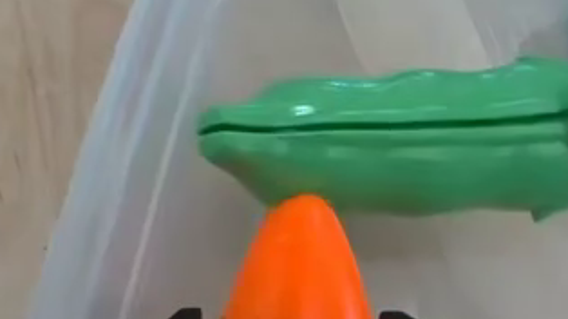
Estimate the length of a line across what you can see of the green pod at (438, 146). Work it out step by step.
Real span ≈ 3.0 cm
Opposite edges: (438, 71), (438, 212)
Span in pixels = 212 - 71 = 141 px
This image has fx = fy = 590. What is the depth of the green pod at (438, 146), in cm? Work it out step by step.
Depth = focal length · real span / span in pixels = 590 · 3.0 / 141 = 12.6 cm
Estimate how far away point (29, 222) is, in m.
0.126
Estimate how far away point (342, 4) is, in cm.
16.8
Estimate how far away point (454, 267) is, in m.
0.146
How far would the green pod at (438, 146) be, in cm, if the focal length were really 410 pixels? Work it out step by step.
Depth = focal length · real span / span in pixels = 410 · 3.0 / 141 = 8.7 cm
